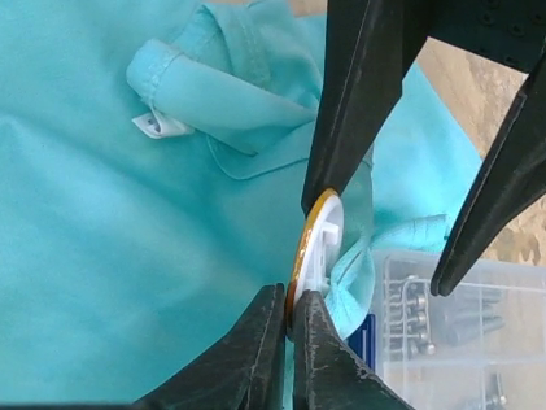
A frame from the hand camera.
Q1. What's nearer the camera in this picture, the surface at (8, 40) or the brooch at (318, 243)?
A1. Pretty sure it's the brooch at (318, 243).

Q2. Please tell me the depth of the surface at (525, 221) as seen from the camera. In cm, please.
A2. The surface at (525, 221) sits about 36.3 centimeters away.

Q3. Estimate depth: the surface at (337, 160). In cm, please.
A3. Estimated at 15.5 centimeters.

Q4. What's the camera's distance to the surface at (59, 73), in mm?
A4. It's 219 millimeters away.

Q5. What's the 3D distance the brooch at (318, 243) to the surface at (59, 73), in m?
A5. Roughly 0.130 meters.

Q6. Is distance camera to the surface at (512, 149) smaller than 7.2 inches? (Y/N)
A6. Y.

